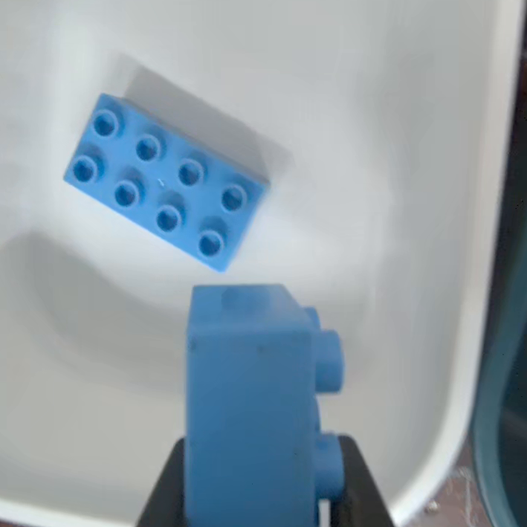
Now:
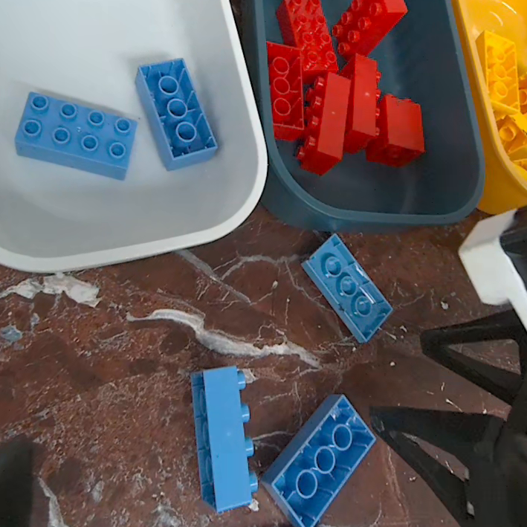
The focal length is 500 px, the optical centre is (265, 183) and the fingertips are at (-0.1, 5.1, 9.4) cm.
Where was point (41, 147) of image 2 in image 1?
[97, 202]
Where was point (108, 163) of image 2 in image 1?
[197, 260]
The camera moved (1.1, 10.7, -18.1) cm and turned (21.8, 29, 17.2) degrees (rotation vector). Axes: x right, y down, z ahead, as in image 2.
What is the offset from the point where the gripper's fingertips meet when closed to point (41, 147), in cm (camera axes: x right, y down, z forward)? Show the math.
Same point in image 1: (97, 202)
Lens distortion: small
Corrected for the turn = (97, 202) rotated by (-21.8, -29, -17.2) degrees = (-279, 600)
Disparity in y = 600 - 147 = 453 px
Pixels from centre = 600 - 183 = 417 px
Depth = (focal length * move down - pixels from centre * move ahead) / disparity = (500 * 10.7 - 417 * (-18.1)) / 453 = (5350 - (-7547.7)) / 453 = 12897.7 / 453 = 28.5 cm
Right of the camera: about -12.8 cm
Down from the camera: about -1.9 cm
Offset = (right, down, depth) - fingertips = (-12.8, -1.9, 28.5) - (-0.1, 5.1, 9.4) = (-12.7, -7.0, 19.1) cm
Between the fingers? no
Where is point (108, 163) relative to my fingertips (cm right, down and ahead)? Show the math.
Same point in image 1: (197, 260)
Lens distortion: small
Corrected for the turn = (197, 260) rotated by (-21.8, -29, -17.2) degrees = (-72, 604)
Disparity in y = 604 - 163 = 441 px
Pixels from centre = 604 - 183 = 421 px
Depth = (focal length * move down - pixels from centre * move ahead) / disparity = (500 * 10.7 - 421 * (-18.1)) / 441 = (5350 - (-7620.1)) / 441 = 12970.1 / 441 = 29.4 cm
Right of the camera = (x - centre x) * depth / focal length = (108 - 265) * 29.4 / 500 = -9.2 cm
Down from the camera = (y - centre y) * depth / focal length = (163 - 183) * 29.4 / 500 = -1.2 cm
Offset = (right, down, depth) - fingertips = (-9.2, -1.2, 29.4) - (-0.1, 5.1, 9.4) = (-9.1, -6.3, 20.0) cm
Between the fingers? no
